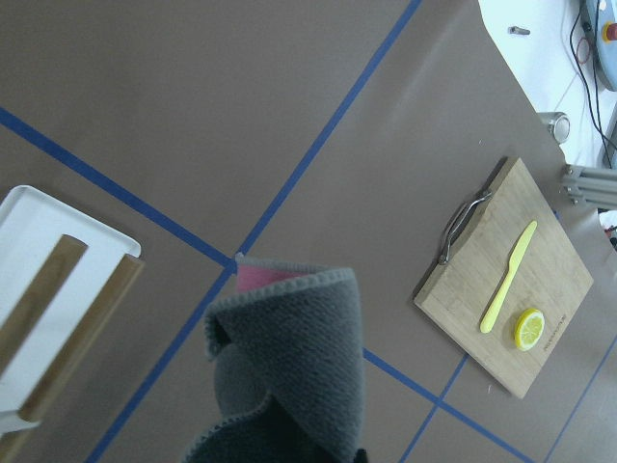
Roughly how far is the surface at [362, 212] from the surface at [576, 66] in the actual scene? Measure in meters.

approx. 0.590 meters

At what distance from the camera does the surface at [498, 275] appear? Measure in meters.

approx. 0.626 meters

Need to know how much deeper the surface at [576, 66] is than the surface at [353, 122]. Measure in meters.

approx. 0.336 meters

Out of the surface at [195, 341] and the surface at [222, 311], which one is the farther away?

the surface at [195, 341]

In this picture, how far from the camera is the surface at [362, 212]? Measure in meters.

approx. 0.500 meters

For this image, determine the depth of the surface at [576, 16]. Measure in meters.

approx. 0.779 meters

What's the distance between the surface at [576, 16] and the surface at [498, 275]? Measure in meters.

approx. 0.507 meters

